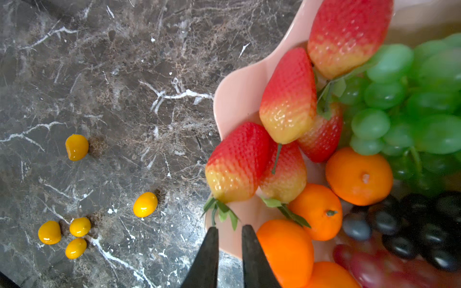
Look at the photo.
Q: Which sideways nudge to the strawberry at pixel column 351, row 23 is the risky one with the yellow oval fruit at pixel column 144, row 206 nearby, left or right from the camera's view?
A: Left
Q: If the arm carries something sideways from the yellow oval fruit at pixel column 144, row 206 to the strawberry at pixel column 351, row 23, which direction does it move across the picture, right or left?
A: Right
Q: If the camera faces along -z, as in OpenGL, which would have the smaller z coordinate, the yellow oval fruit at pixel column 144, row 206 or the strawberry at pixel column 351, row 23?
A: The yellow oval fruit
Q: If they were exactly equal in size, which would fill more of the frame: the yellow oval fruit at pixel column 144, row 206 or the strawberry at pixel column 351, row 23?
A: The strawberry
